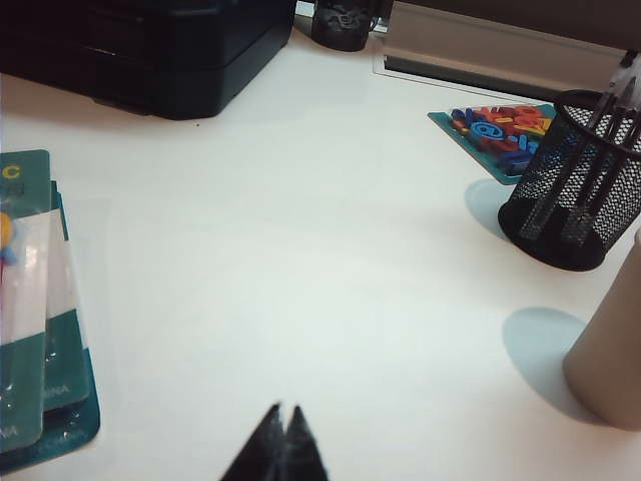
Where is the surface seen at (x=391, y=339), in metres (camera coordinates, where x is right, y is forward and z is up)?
(0.035, 0.257, -0.055)

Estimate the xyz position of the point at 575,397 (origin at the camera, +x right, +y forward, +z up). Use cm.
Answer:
(13.4, 24.9, -8.5)

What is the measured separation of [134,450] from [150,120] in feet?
0.91

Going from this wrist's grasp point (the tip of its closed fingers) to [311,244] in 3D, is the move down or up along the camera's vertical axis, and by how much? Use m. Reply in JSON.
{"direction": "up", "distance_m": 0.036}

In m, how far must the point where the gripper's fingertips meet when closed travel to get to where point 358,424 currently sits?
0.13

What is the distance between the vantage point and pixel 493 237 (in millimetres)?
344

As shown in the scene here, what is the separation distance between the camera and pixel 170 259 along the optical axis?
0.897 feet

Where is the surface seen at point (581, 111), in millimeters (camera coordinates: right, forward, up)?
(177, 321, 91)

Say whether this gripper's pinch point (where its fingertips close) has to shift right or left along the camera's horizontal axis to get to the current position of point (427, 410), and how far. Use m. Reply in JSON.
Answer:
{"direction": "right", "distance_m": 0.058}

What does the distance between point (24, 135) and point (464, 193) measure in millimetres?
343

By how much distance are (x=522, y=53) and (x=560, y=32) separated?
68mm

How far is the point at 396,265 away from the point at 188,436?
0.16 m

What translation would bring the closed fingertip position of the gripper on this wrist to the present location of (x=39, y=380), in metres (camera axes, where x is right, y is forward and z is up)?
(-0.103, 0.082, -0.016)

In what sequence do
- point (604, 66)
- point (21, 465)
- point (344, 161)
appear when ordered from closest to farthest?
point (21, 465), point (344, 161), point (604, 66)

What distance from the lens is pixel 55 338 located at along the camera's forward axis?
20.4 cm

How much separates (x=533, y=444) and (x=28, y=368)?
0.23m

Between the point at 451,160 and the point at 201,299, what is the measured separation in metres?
0.27

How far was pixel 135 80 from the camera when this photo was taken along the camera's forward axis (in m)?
0.37

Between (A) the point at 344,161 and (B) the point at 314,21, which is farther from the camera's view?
(B) the point at 314,21

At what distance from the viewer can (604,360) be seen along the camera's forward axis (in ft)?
0.75

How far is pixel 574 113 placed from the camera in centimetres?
31.8

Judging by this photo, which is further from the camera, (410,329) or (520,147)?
(520,147)

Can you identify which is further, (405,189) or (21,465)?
(405,189)

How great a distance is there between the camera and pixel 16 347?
0.604 ft

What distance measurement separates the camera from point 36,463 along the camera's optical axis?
0.595 ft

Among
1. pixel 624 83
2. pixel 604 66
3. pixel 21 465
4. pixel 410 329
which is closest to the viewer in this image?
pixel 21 465

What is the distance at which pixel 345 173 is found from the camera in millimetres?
374
